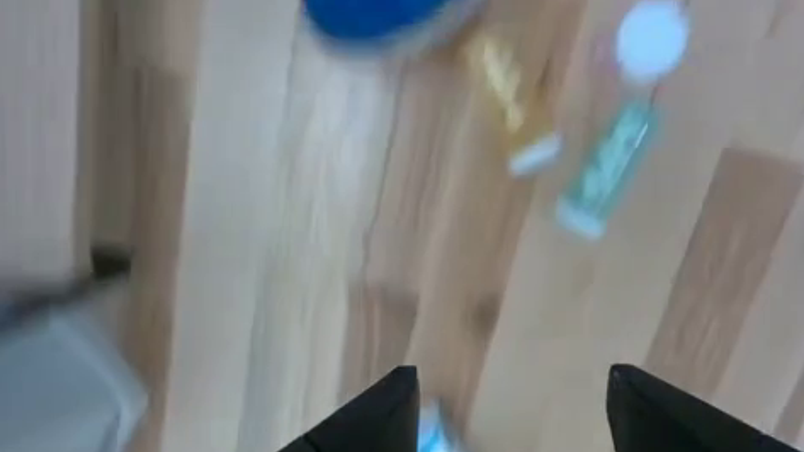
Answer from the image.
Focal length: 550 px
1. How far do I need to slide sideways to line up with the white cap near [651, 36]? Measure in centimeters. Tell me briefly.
Roughly 6.1 cm to the right for the white cap near [651, 36].
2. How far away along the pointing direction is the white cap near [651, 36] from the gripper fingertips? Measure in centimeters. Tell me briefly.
13.1 cm or so.
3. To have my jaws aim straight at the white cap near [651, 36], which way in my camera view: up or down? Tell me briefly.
Go up to aim at the white cap near [651, 36].
